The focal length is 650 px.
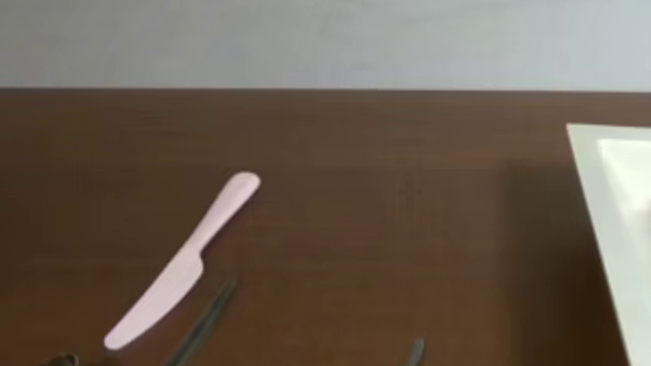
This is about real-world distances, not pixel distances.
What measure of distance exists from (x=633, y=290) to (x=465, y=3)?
1.148 feet

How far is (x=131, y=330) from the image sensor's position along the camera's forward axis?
0.353 m

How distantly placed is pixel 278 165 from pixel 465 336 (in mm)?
218

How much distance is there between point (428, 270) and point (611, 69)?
0.324 meters

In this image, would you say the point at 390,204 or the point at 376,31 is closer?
the point at 390,204

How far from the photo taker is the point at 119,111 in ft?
1.984

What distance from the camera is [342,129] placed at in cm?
55.0

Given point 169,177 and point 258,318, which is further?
point 169,177

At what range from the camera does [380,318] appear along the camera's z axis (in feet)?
1.153

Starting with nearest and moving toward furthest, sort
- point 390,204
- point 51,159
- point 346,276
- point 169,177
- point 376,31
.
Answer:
point 346,276, point 390,204, point 169,177, point 51,159, point 376,31

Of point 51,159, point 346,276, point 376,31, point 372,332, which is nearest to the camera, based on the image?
point 372,332

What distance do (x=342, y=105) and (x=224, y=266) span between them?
239 millimetres

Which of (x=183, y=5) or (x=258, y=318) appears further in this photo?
(x=183, y=5)

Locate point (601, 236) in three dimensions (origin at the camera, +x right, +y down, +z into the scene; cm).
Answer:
(14.1, 2.7, 32.2)

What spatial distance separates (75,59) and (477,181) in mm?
402

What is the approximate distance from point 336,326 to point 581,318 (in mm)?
131

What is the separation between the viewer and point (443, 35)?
22.99 inches

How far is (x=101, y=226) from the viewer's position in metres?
0.444

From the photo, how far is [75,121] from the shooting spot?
0.588 meters

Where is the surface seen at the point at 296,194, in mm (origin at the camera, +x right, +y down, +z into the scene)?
(-19, 8, 465)

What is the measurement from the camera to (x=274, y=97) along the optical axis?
0.611m

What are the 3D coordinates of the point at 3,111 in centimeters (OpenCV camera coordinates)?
(-29.1, -6.5, 61.7)

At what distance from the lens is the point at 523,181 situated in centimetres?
46.1
